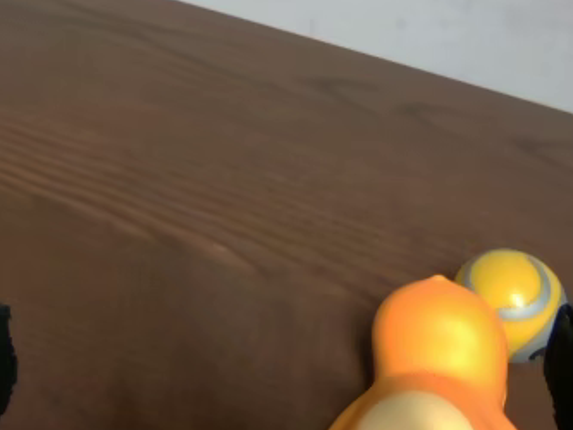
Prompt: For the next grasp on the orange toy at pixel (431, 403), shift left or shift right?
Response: right

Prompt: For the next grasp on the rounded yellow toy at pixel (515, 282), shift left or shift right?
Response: right

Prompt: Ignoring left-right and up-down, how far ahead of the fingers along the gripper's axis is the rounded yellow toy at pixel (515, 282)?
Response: ~0.149 metres

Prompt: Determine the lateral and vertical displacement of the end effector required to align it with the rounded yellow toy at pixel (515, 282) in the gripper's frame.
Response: 0.122 metres to the right, then 0.117 metres down

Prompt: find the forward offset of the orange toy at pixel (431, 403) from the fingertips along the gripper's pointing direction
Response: ~0.068 metres

